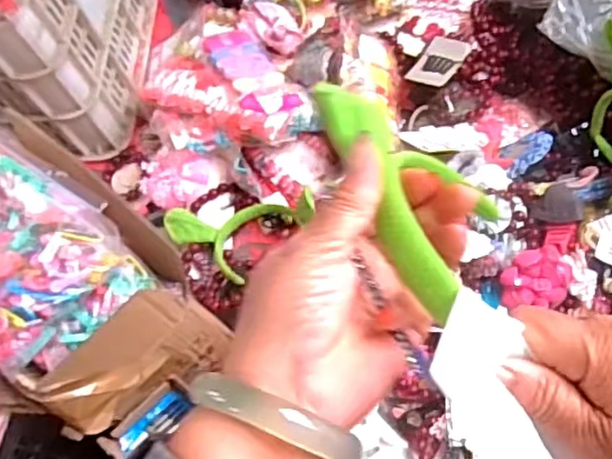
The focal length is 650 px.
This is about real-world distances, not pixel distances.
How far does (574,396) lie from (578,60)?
77.6 centimetres

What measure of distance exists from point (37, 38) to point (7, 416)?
17.64 inches

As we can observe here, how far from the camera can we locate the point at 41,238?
628 millimetres

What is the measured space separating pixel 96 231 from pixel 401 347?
42.7 centimetres

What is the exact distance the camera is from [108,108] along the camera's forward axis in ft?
3.32

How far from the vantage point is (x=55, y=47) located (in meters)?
0.89

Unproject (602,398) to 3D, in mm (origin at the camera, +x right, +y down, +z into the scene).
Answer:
(115, 66, 233)

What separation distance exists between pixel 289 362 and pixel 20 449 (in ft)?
1.84

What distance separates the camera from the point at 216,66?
3.059 feet

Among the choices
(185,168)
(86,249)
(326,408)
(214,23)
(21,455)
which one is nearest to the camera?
(326,408)

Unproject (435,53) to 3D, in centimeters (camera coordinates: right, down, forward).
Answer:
(19.1, -25.4, 93.8)

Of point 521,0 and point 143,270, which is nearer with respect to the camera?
point 143,270

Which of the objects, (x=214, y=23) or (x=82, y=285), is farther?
(x=214, y=23)

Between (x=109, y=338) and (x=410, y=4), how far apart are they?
0.69 m

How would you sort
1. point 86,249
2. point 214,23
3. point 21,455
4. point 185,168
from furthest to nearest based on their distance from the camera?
point 214,23
point 185,168
point 21,455
point 86,249

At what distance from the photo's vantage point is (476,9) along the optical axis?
0.97 meters

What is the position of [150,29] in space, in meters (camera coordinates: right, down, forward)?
(-0.241, -0.324, 1.152)

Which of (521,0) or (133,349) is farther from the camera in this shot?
(521,0)

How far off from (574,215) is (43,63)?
0.68 m

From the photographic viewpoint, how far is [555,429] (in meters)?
0.24

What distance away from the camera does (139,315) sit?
644 millimetres

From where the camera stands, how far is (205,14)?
1089 millimetres

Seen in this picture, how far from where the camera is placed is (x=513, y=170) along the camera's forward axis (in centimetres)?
85.0
